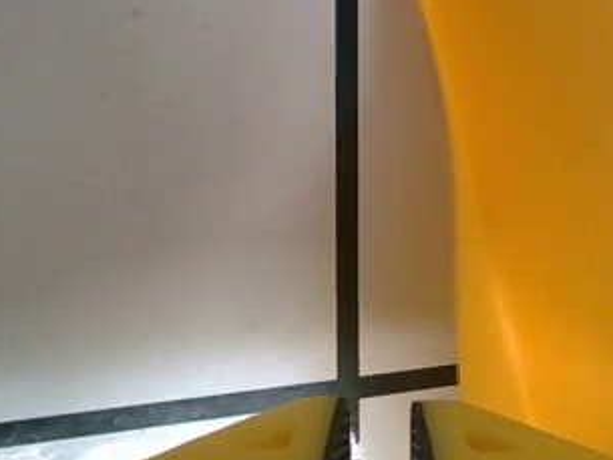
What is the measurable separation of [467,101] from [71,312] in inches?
2.80

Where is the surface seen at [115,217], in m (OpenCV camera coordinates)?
(-0.029, -0.002, 0.125)

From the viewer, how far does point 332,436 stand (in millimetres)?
85

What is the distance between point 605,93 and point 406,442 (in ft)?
0.233

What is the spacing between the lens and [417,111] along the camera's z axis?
13.4 cm

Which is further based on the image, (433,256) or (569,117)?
(433,256)

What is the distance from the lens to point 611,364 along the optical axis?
0.126 metres

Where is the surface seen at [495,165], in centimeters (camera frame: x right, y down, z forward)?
(3.1, -1.1, 12.9)

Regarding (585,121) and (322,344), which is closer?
(585,121)

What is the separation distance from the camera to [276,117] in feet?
0.419

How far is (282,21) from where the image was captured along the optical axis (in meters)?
0.125

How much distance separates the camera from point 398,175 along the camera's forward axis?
0.135 metres

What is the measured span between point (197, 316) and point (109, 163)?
0.028m

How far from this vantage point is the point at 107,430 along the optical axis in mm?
131

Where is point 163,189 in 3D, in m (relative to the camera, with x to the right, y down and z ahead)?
(-0.022, -0.006, 0.126)

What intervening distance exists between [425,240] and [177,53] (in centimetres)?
5.2

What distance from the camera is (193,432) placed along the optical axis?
135 millimetres

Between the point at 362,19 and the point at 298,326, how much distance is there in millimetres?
52

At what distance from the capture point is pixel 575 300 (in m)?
0.126

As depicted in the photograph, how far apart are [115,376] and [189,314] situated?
0.015 meters
